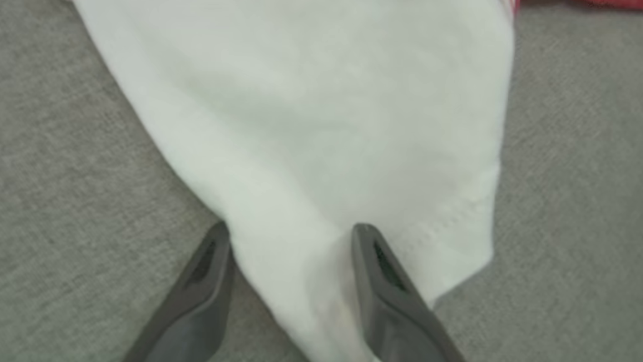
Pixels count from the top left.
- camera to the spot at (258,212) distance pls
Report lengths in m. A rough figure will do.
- Estimated at 0.10m.
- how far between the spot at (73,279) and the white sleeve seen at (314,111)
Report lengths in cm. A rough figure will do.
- roughly 7cm
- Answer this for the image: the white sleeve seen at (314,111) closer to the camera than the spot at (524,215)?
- Yes.
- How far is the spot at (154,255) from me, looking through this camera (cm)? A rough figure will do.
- Around 9cm.
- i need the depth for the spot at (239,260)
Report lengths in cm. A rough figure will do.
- 9cm.
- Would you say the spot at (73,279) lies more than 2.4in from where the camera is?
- Yes.
